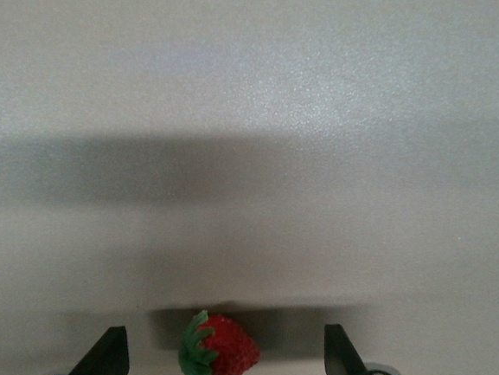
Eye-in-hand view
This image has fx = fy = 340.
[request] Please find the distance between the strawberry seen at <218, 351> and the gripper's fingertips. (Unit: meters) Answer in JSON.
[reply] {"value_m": 0.022}
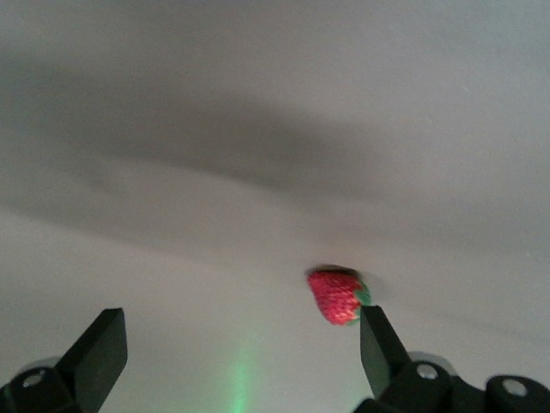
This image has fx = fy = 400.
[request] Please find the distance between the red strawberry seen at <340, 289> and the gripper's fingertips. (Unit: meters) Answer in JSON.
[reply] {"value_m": 0.096}
